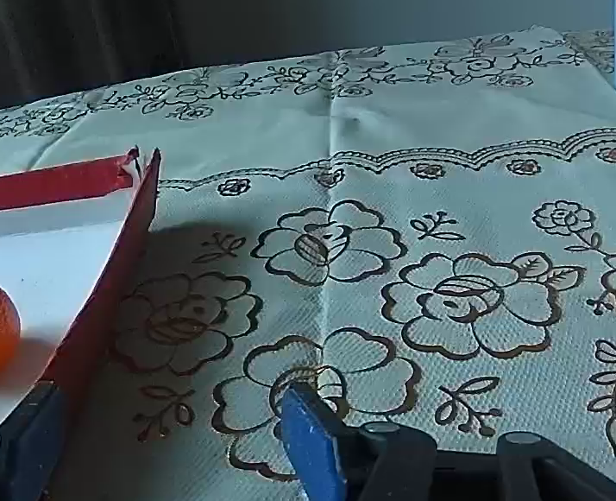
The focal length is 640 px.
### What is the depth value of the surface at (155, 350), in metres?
0.234

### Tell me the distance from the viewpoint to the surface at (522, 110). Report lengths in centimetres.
39.0

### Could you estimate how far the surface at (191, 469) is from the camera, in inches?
7.2

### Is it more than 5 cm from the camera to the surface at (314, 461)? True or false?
True

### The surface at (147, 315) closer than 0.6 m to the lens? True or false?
True

